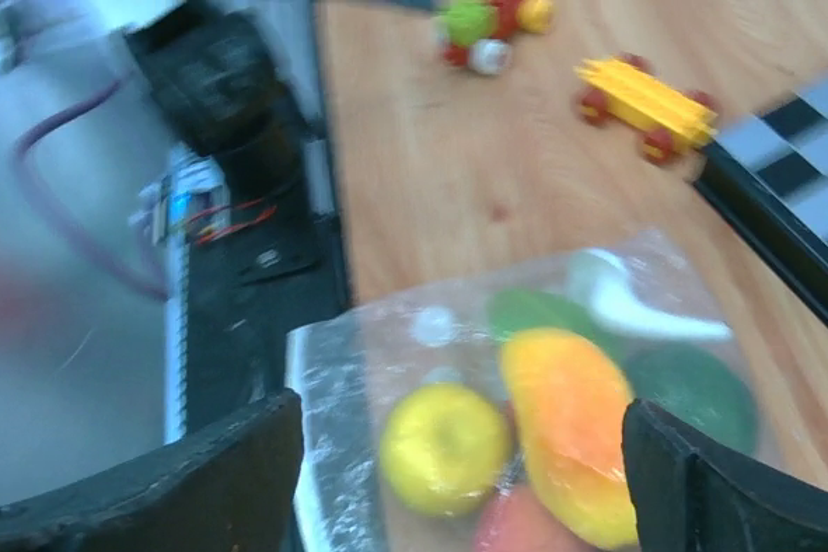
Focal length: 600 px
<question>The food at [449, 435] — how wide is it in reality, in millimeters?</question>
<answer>Around 66 millimeters, I'd say.</answer>
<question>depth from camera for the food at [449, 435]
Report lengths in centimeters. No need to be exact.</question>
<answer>Maybe 32 centimeters.</answer>
